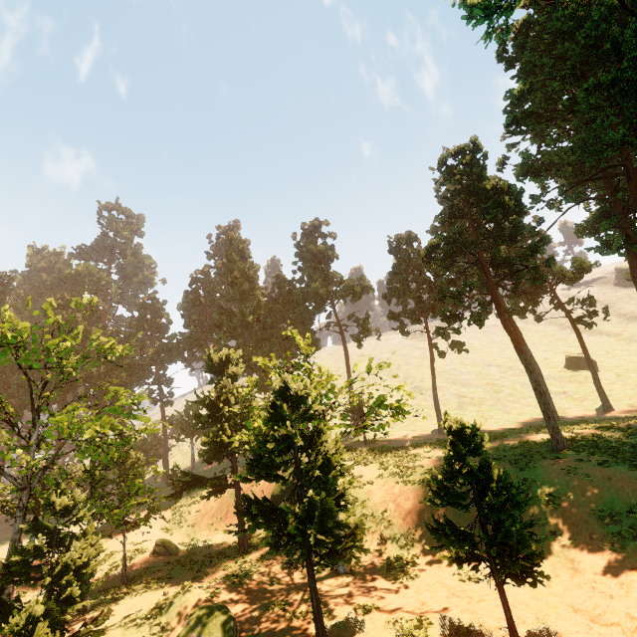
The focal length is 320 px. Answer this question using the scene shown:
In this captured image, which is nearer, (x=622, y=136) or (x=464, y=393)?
(x=622, y=136)

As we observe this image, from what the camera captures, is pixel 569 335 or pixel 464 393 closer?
pixel 464 393

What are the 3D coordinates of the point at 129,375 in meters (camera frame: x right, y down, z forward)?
(-28.44, 8.63, 48.03)

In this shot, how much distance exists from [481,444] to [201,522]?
1046 inches

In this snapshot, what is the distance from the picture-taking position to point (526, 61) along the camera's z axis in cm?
2431

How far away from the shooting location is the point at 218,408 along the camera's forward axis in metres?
21.6

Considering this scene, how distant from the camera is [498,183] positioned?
22.4m

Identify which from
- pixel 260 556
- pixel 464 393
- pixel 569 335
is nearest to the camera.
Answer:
pixel 260 556

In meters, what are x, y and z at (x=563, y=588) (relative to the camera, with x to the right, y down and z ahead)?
(8.63, 9.51, 11.20)

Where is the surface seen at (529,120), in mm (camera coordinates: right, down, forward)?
(16451, -15440, 24891)

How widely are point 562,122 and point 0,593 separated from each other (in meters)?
42.8

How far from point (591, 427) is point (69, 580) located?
29848 mm

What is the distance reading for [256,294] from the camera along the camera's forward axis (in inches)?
1800

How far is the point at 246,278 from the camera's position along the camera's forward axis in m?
46.6

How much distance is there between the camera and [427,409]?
1769 inches

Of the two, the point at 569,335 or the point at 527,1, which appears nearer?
the point at 527,1

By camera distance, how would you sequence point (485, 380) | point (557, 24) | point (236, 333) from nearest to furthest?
point (557, 24) → point (236, 333) → point (485, 380)

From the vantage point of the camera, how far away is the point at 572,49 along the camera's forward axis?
21.9 meters

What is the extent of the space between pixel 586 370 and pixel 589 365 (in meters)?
18.1

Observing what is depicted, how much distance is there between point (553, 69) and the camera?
72.6 ft

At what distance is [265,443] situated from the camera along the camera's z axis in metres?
11.4

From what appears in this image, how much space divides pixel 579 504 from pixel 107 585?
2531cm

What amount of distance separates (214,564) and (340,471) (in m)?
14.0
